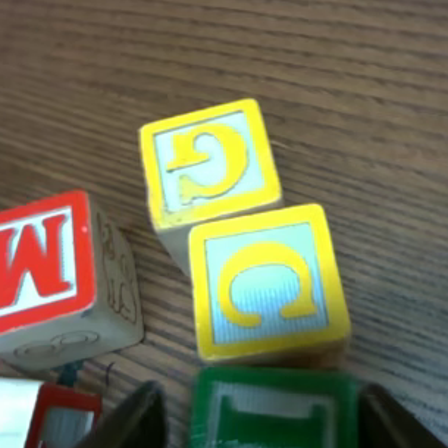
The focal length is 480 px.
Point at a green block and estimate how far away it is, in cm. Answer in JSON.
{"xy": [272, 425], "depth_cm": 8.5}
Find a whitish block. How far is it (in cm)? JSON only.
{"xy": [47, 293], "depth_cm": 10.0}
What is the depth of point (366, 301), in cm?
12.3
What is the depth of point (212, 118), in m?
0.115
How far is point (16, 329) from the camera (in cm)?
9.8
